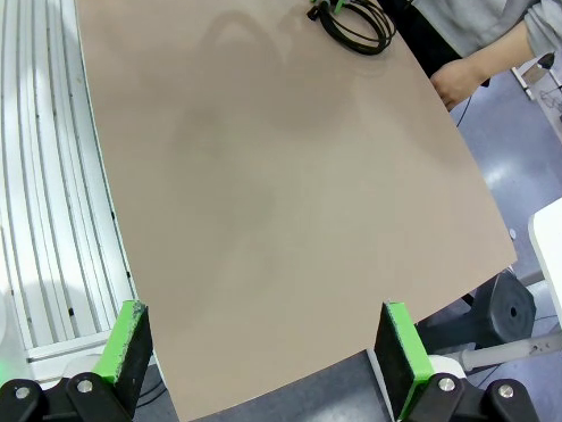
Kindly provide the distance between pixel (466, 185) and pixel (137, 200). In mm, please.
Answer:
516 millimeters
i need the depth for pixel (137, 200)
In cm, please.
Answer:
42.7 centimeters
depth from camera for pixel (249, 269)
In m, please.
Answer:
0.447 meters
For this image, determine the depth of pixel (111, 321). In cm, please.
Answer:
50.0 centimeters
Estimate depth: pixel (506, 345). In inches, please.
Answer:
35.7 inches
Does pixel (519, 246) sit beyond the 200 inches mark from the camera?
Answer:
no
